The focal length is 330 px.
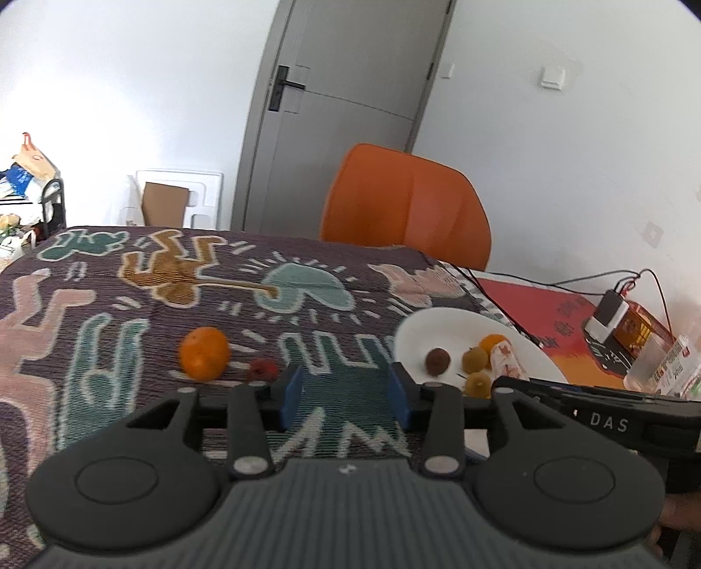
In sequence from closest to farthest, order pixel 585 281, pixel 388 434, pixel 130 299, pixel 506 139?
pixel 388 434 → pixel 130 299 → pixel 585 281 → pixel 506 139

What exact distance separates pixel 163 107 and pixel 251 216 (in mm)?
752

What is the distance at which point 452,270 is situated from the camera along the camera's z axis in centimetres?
55.8

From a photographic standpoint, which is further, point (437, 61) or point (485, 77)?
point (437, 61)

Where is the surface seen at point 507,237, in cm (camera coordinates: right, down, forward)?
(56.9, -19.5, 106.1)

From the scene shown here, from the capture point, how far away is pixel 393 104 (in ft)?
4.935

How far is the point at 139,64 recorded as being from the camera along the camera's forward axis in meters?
1.014

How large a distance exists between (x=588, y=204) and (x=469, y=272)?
1.768ft

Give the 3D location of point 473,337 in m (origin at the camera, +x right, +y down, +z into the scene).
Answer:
(0.141, 0.051, 0.346)

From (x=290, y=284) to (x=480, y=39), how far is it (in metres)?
1.530

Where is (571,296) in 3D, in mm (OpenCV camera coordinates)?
(561, 12, 678)

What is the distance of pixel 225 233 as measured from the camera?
448 mm

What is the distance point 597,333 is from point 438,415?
0.647m

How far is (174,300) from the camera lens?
29.1cm

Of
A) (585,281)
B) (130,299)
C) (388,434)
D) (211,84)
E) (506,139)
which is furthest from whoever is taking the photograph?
(211,84)

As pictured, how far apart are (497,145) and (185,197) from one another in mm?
1422

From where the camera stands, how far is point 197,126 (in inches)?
50.81

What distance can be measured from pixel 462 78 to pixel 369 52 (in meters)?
0.479

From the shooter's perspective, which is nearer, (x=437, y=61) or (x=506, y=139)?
(x=506, y=139)

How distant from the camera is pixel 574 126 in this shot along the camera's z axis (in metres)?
0.747

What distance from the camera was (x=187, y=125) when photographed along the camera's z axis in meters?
1.271

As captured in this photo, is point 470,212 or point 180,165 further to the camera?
point 180,165

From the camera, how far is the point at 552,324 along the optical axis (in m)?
0.509
